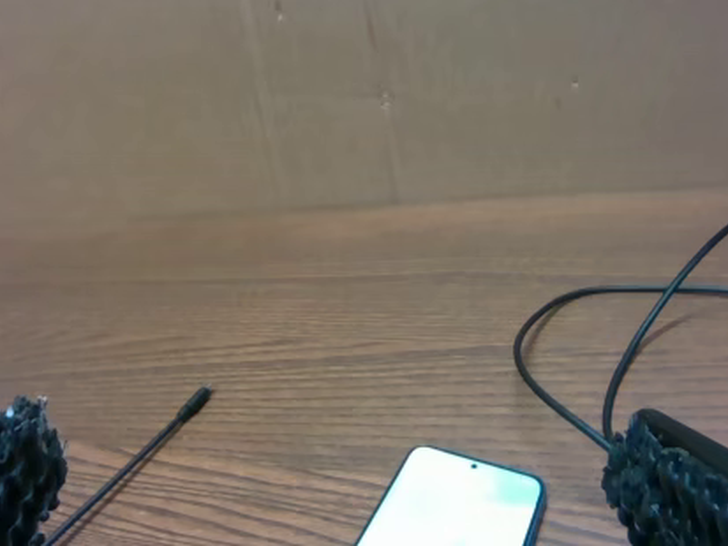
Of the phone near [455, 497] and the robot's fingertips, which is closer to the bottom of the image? The phone near [455, 497]
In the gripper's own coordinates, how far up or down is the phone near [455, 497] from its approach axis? Down by 16.7 cm
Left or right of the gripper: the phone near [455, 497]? Right
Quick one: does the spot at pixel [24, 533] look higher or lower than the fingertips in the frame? Lower
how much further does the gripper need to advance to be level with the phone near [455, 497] 12.9 cm
